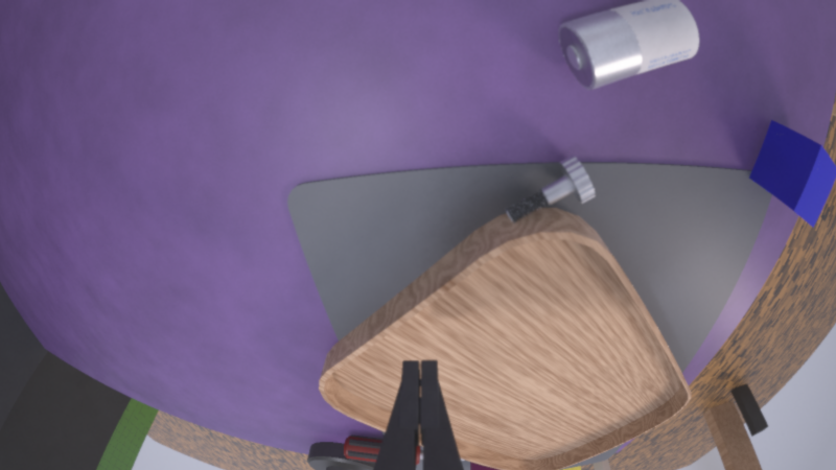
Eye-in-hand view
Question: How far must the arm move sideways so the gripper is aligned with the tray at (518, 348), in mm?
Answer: 60 right

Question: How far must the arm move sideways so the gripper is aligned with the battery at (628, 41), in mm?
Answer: 68 right

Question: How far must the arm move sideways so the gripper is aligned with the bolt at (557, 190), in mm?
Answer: 54 right

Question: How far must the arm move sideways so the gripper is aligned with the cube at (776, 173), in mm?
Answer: 189 right

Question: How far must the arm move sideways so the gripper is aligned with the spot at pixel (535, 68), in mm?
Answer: 44 right

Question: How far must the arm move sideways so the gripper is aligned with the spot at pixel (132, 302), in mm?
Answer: 250 left

